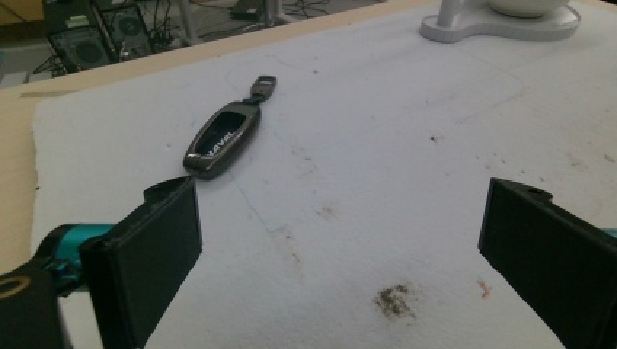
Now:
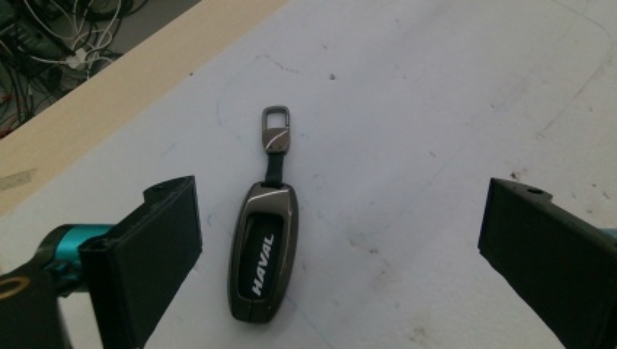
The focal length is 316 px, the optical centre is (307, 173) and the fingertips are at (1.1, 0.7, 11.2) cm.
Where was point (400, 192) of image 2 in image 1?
[341, 132]
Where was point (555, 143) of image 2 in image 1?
[469, 127]
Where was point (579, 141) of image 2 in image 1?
[489, 130]
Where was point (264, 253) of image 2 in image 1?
[223, 139]
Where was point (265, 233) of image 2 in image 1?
[231, 129]
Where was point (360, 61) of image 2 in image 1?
[338, 68]
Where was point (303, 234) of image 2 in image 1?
[258, 141]
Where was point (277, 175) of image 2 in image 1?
[252, 100]
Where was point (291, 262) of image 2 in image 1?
[241, 148]
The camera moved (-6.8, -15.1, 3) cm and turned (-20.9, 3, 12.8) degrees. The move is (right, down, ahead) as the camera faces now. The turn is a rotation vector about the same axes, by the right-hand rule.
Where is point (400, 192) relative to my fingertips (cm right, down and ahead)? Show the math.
Same point in image 1: (341, 132)
Lens distortion: small
Without the rotation = (341, 132) rotated by (20.9, -3, -12.8) degrees = (302, -2)
Shift in y = -2 - 192 = -194 px
Pixels from centre = -2 - 173 = -175 px
Depth = (focal length * move down - pixels from centre * move ahead) / shift = (316 * (-15.1) - (-175) * 3) / (-194) = (-4771.6 - (-525)) / (-194) = -4246.6 / (-194) = 21.9 cm
Right of the camera = (x - centre x) * depth / focal length = (400 - 307) * 21.9 / 316 = 6.4 cm
Down from the camera = (y - centre y) * depth / focal length = (192 - 173) * 21.9 / 316 = 1.3 cm
Offset = (right, down, depth) - fingertips = (6.4, 1.3, 21.9) - (1.1, 0.7, 11.2) = (5.3, 0.6, 10.7) cm
Would closing now pinch that exact spot? no
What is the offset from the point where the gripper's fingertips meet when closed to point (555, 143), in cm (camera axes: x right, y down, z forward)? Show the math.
Same point in image 1: (469, 127)
Lens distortion: small
Without the rotation = (469, 127) rotated by (20.9, -3, -12.8) degrees = (442, -40)
Shift in y = -40 - 143 = -183 px
Pixels from centre = -40 - 173 = -213 px
Depth = (focal length * move down - pixels from centre * move ahead) / shift = (316 * (-15.1) - (-213) * 3) / (-183) = (-4771.6 - (-639)) / (-183) = -4132.6 / (-183) = 22.6 cm
Right of the camera: about 18.0 cm
Down from the camera: about -2.2 cm
Offset = (right, down, depth) - fingertips = (18.0, -2.2, 22.6) - (1.1, 0.7, 11.2) = (16.9, -2.9, 11.4) cm
Would closing now pinch that exact spot? no
